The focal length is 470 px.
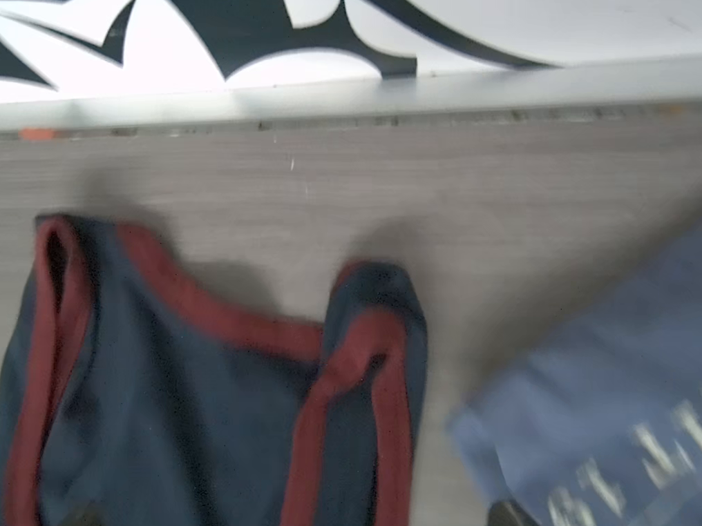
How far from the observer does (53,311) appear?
25.6 cm

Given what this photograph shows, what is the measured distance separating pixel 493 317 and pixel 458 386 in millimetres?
37

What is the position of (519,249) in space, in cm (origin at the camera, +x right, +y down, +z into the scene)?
(8.4, -0.7, 24.4)

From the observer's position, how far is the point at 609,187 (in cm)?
24.4

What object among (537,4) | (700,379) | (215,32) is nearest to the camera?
(700,379)

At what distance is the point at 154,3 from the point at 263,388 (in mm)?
198

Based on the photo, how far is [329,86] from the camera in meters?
0.28

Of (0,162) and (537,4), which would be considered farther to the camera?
(0,162)

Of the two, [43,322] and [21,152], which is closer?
[43,322]

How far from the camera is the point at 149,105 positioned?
11.57 inches

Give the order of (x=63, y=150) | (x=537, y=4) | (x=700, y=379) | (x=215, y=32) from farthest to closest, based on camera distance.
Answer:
(x=63, y=150), (x=215, y=32), (x=537, y=4), (x=700, y=379)

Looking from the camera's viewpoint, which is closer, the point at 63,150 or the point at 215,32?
the point at 215,32

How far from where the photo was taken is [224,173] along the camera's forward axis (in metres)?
0.27

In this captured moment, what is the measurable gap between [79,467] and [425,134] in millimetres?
263

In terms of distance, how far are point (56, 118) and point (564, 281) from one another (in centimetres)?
33.2

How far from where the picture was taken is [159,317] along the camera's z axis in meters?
0.26

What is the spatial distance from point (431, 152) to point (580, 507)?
168 millimetres

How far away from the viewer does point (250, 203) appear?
0.881ft

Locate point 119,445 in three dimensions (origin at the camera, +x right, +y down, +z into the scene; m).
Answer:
(-0.130, 0.095, 0.250)

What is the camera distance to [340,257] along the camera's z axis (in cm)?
25.6

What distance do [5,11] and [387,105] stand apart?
0.22 metres

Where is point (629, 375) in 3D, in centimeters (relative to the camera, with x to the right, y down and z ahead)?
(11.2, 4.3, 20.1)

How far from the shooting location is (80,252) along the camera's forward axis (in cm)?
26.6
